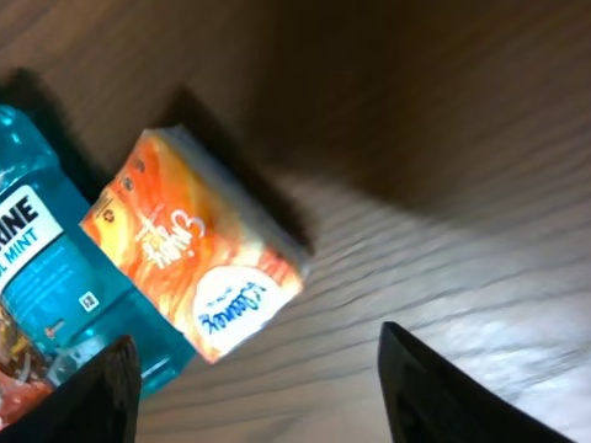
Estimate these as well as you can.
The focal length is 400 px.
For a two-finger grasp, how wide is the orange packet at (x=198, y=260)? Reply in plain English.

Roughly 7.0 cm.

How far into the scene is the mouthwash bottle at (x=20, y=246), counting from the camera? Reply in plain English.

Maybe 15.2 cm.

Distance between the orange packet at (x=198, y=260) and the mouthwash bottle at (x=20, y=246) please
Reply in plain English.

They're about 7.5 cm apart.

Give me the depth of the orange packet at (x=198, y=260). Reply in plain English.

The depth is 13.0 cm.

